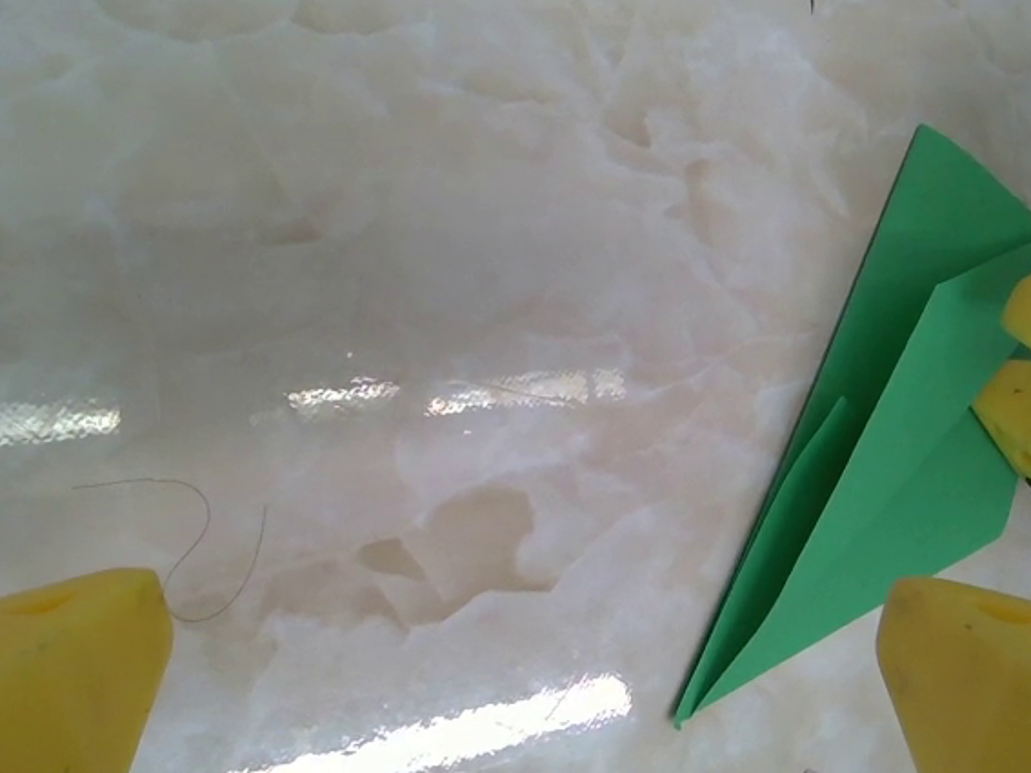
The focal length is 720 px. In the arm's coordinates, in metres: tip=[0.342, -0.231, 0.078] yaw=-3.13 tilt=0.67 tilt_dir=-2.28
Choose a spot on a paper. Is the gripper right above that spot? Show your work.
Paper: pixel (891, 486)
Going straight down, the gripper lands at: (384, 518)
Offset right in the image ≈ 0.149 m
Offset up in the image ≈ -0.003 m
Image right, in the arm's axes = (cos(yaw), sin(yaw)) = (cos(-3.13), sin(-3.13)) = (-1.000, -0.012)
Image up, in the arm's axes = (-sin(yaw), cos(yaw)) = (0.012, -1.000)
Move = offset right × image right + offset up × image up = 0.149 × (-1.000, -0.012) + (-0.003) × (0.012, -1.000) = (-0.149, 0.001) m
Target = tip + move = (0.342, -0.231) + (-0.149, 0.001) = (0.193, -0.230) m
Length of the move = √((-0.149)² + 0.001²) = 0.149 m
Lined up (within 0.02 m)? 0.149 ≥ 0.02, so no
